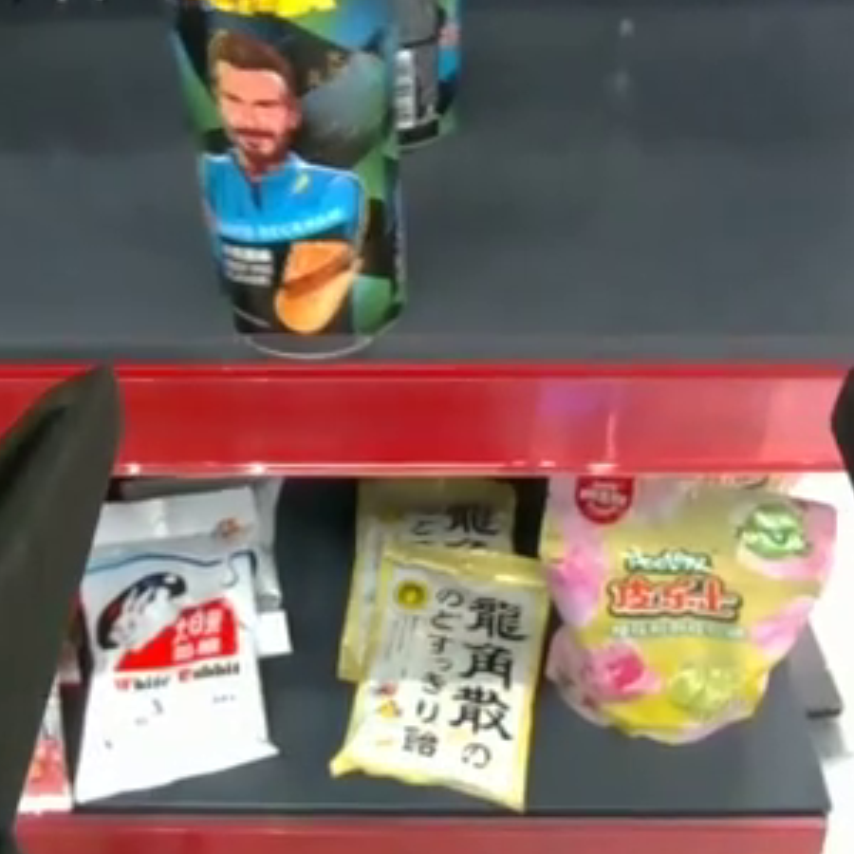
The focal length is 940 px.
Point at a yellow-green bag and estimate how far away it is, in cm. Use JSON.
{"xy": [684, 604], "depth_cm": 58.1}
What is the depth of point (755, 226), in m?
0.360
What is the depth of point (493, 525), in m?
0.743
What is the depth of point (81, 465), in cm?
11.0
